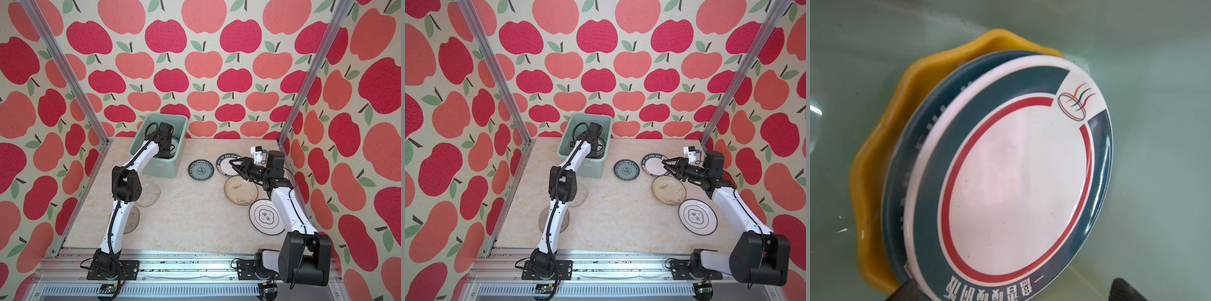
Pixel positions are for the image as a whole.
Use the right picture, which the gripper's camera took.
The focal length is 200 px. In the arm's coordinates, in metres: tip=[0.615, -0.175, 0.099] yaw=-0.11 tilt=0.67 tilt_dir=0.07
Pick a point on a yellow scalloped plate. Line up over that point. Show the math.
Yellow scalloped plate: at (876, 188)
Spot straight below the gripper: (969, 238)
Error right in the image ≈ -0.041 m
Error up in the image ≈ 0.039 m
Image right, in the arm's axes = (cos(yaw), sin(yaw)) = (cos(-0.11), sin(-0.11)) = (0.994, -0.110)
Image up, in the arm's axes = (-sin(yaw), cos(yaw)) = (0.110, 0.994)
Move = error right × image right + error up × image up = -0.041 × (0.994, -0.110) + 0.039 × (0.110, 0.994) = (-0.036, 0.043) m
Target = tip + move = (0.615, -0.175) + (-0.036, 0.043) = (0.579, -0.132) m
Length of the move = √((-0.036)² + 0.043²) = 0.056 m
Already lined up (within 0.02 m)? 0.056 ≥ 0.02, so no
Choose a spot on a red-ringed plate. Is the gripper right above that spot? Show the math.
Red-ringed plate: at (1022, 182)
Spot straight below the gripper: (969, 238)
Error right in the image ≈ 0.043 m
Error up in the image ≈ 0.023 m
Image right, in the arm's axes = (cos(yaw), sin(yaw)) = (cos(-0.11), sin(-0.11)) = (0.994, -0.110)
Image up, in the arm's axes = (-sin(yaw), cos(yaw)) = (0.110, 0.994)
Move = error right × image right + error up × image up = 0.043 × (0.994, -0.110) + 0.023 × (0.110, 0.994) = (0.045, 0.018) m
Target = tip + move = (0.615, -0.175) + (0.045, 0.018) = (0.660, -0.157) m
Length of the move = √(0.045² + 0.018²) = 0.048 m
Lined up (within 0.02 m)? 0.048 ≥ 0.02, so no
